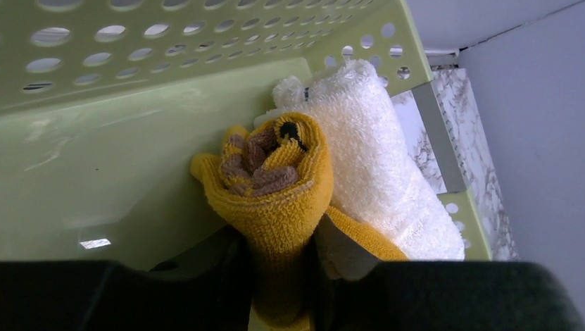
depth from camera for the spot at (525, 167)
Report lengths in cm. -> 64 cm
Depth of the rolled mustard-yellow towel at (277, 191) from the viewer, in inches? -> 4 in
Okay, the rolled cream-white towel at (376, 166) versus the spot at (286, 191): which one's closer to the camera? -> the spot at (286, 191)
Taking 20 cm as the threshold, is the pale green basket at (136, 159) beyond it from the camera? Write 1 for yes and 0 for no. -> 0
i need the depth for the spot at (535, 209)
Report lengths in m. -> 0.65 m
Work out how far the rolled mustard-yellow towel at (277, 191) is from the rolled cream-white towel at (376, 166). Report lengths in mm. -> 68 mm
